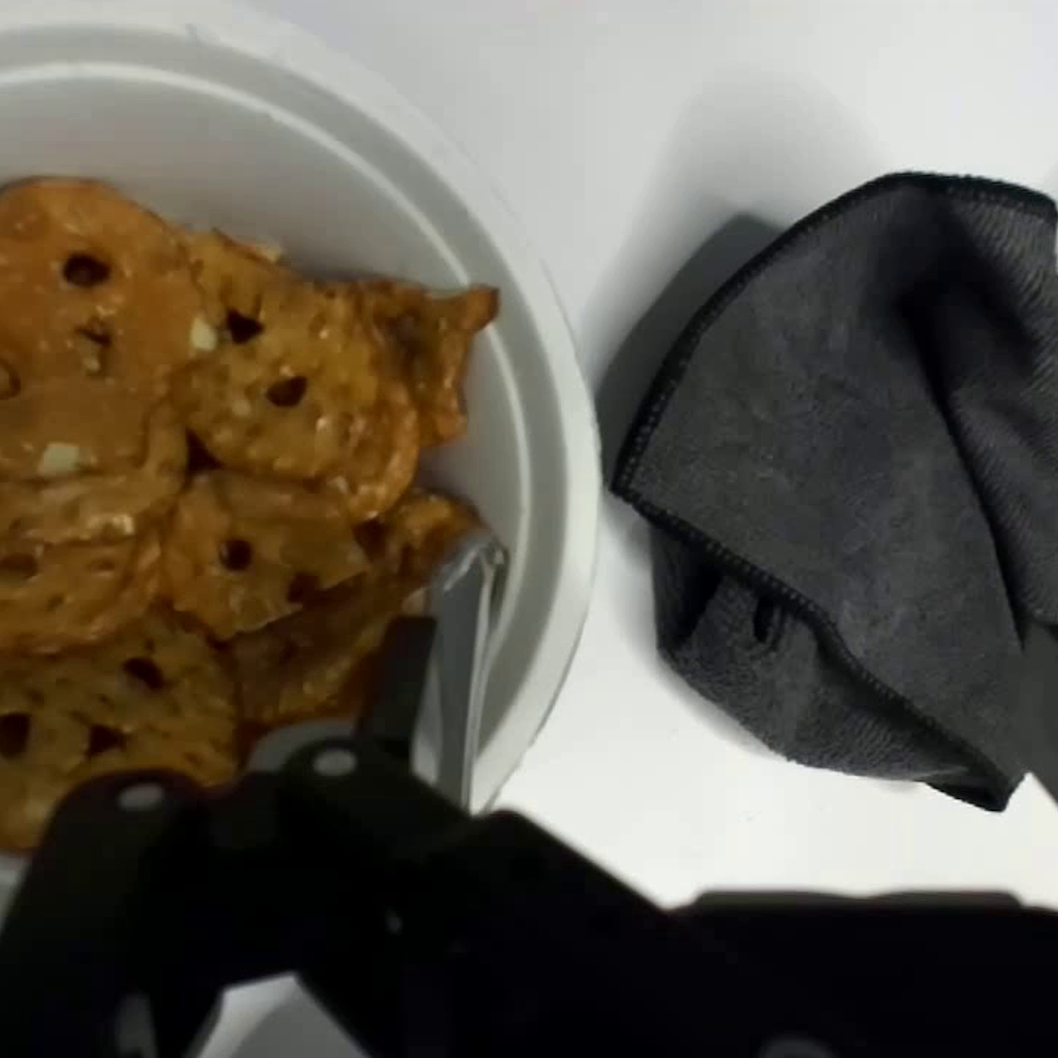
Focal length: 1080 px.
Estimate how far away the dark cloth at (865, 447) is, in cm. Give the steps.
Actual size ≈ 15.2 cm
Edge pixels: (784, 752), (938, 176)
Size in pixels = √((938 − 784)² + (752 − 176)²) = 596 px
Depth = focal length × actual size ÷ size in pixels = 1080 × 15.2 ÷ 596 = 27.5 cm
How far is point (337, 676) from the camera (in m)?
0.194
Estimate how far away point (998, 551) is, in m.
0.312
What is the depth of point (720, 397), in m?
0.268
